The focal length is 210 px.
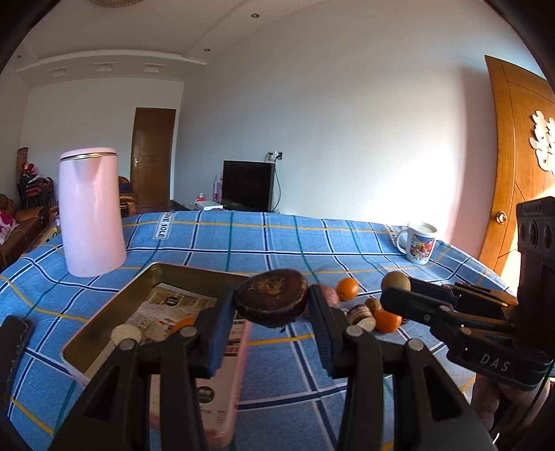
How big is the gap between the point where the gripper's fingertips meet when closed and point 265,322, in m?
0.031

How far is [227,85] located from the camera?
88.13 inches

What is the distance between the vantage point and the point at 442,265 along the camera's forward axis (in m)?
0.437

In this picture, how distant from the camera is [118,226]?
12.50 inches

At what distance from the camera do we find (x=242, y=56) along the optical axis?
1.937 meters

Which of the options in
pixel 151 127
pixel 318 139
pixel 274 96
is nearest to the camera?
pixel 318 139

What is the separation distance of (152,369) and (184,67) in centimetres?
434.5

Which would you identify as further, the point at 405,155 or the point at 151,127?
the point at 151,127

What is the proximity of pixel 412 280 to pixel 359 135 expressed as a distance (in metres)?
1.396

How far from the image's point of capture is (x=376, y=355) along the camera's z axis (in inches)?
2.39

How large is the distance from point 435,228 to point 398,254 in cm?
13.6

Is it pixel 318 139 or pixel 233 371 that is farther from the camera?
pixel 318 139

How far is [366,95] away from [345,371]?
1.588 meters

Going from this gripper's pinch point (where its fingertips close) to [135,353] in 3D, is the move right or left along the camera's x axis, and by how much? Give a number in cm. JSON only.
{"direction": "left", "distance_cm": 5.1}

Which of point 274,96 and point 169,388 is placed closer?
point 169,388

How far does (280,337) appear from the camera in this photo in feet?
0.741

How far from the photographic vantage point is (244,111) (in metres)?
2.072

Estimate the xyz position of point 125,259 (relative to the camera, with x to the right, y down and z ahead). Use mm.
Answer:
(-286, 43, 343)

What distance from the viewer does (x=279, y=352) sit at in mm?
203

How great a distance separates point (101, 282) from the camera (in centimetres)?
25.7

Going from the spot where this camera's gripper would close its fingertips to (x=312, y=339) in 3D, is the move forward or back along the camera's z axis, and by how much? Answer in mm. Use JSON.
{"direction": "forward", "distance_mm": 91}

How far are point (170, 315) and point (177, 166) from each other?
428.4 cm

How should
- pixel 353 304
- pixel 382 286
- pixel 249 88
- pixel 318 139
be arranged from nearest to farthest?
1. pixel 382 286
2. pixel 353 304
3. pixel 318 139
4. pixel 249 88

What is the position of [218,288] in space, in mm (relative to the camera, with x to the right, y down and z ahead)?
(-72, 69, 275)

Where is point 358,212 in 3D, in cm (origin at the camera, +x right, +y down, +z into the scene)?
(59.3, -17.1, 136.4)

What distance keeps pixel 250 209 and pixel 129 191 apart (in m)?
2.305

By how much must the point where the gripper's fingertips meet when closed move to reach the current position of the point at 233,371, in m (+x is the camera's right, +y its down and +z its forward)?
(-0.035, 0.092, 0.040)
